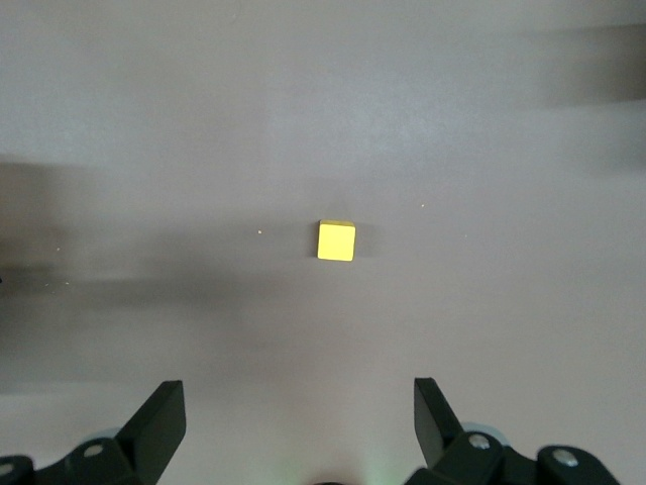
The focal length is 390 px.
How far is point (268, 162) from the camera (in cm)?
56.8
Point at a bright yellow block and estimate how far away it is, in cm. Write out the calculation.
Position in the image: (335, 234)
Opposite edges: (335, 260), (338, 220)
Size in pixels = √((338 - 335)² + (260 - 220)²) = 40 px
Actual size ≈ 5.5 cm
Depth = focal length × actual size / size in pixels = 390 × 5.5 / 40 = 53.6 cm
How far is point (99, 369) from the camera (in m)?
0.640
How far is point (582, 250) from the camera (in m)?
0.592
